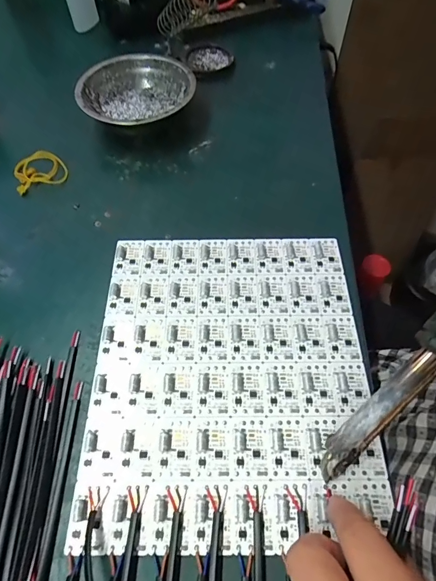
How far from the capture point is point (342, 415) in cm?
25.7

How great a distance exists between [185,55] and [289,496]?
518 mm

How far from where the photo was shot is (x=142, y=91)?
0.426 metres

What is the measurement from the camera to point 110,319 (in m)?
0.297

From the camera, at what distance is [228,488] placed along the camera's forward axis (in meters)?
0.234

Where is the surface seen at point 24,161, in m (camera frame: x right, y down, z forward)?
(-0.205, -0.137, 0.384)

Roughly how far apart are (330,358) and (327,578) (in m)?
0.144

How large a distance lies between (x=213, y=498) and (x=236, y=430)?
0.044 meters

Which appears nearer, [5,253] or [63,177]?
[5,253]

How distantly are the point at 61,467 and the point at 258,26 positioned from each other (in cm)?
57.2

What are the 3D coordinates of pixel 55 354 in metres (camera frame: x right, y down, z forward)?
(-0.127, 0.050, 0.282)

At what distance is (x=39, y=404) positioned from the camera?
0.259 meters

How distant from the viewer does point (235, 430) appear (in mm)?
252

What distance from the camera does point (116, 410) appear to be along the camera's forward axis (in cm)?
25.9

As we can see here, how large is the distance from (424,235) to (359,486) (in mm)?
1026

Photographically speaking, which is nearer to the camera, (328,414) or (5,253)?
(328,414)

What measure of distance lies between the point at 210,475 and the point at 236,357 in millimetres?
84

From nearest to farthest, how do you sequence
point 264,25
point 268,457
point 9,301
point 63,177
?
point 268,457 < point 9,301 < point 63,177 < point 264,25

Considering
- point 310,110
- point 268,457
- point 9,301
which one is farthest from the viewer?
point 310,110

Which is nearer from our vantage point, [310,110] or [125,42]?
[310,110]

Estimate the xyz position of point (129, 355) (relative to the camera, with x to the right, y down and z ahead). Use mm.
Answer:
(-69, 51, 281)

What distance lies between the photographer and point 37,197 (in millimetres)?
365

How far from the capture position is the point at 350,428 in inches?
8.46
